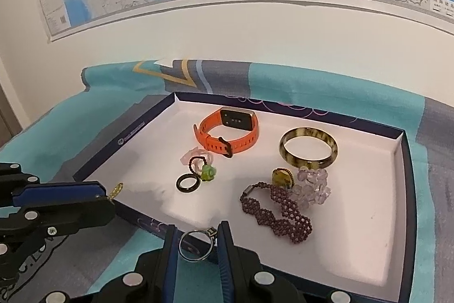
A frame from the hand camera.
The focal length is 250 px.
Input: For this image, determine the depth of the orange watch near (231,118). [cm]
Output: It's roughly 28.7cm from the lens.
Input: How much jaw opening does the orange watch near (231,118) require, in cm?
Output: Around 6.9cm, I'd say.
